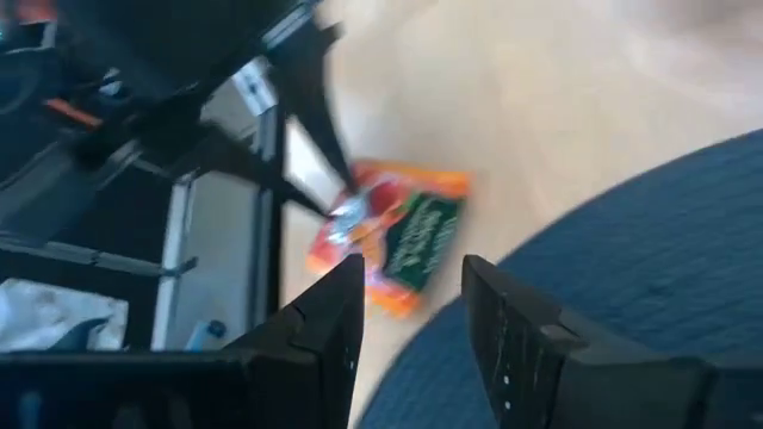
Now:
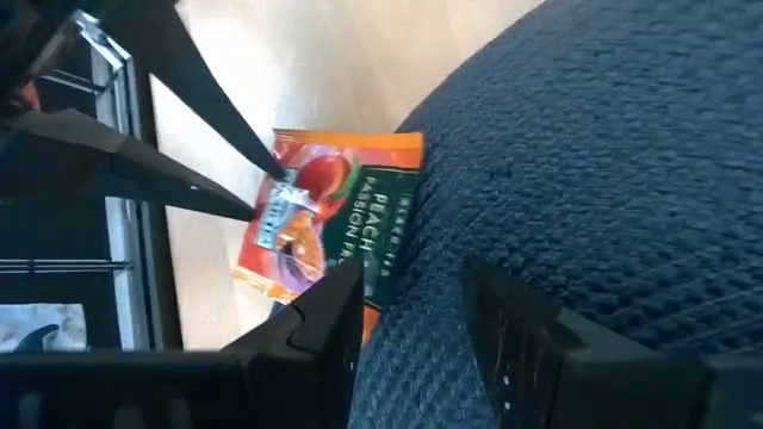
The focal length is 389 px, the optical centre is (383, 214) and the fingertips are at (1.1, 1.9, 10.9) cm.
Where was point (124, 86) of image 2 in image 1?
[263, 126]
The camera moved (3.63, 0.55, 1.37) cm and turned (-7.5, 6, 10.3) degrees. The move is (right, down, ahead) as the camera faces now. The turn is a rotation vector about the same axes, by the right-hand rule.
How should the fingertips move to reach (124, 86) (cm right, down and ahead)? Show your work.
Same point in image 1: (263, 126)
Lens distortion: small
Without the rotation = (263, 126) rotated by (7.5, -6, -10.3) degrees = (192, 95)
Disparity in x = 192 − 124 = 68 px
Pixels from centre = 192 − 383 = -191 px
Depth = (focal length × move right − pixels from centre × move ahead) / disparity = (389 × 3.63 − (-191) × 1.37) / 68 = (1412.07 − (-261.67)) / 68 = 1673.74 / 68 = 24.6 cm
Right of the camera ≈ -16.6 cm
Down from the camera ≈ -8.2 cm
Offset = (right, down, depth) − fingertips = (-16.6, -8.2, 24.6) − (1.1, 1.9, 10.9) = (-17.7, -10.1, 13.7) cm
Between the fingers? no
